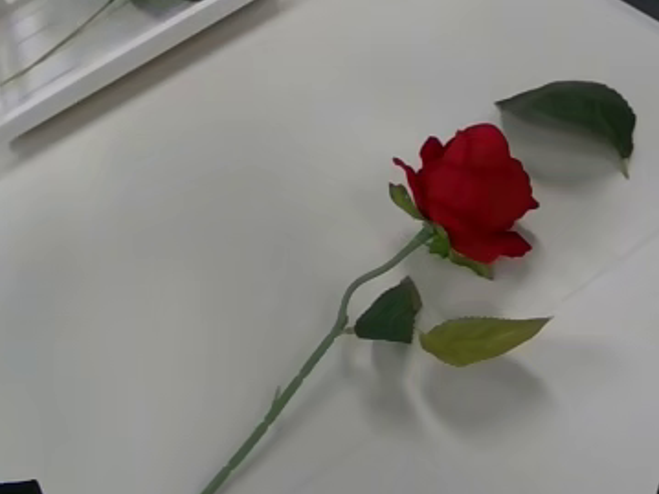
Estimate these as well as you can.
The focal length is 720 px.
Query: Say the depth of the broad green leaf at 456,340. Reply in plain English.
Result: The broad green leaf at 456,340 sits 15.2 in from the camera.
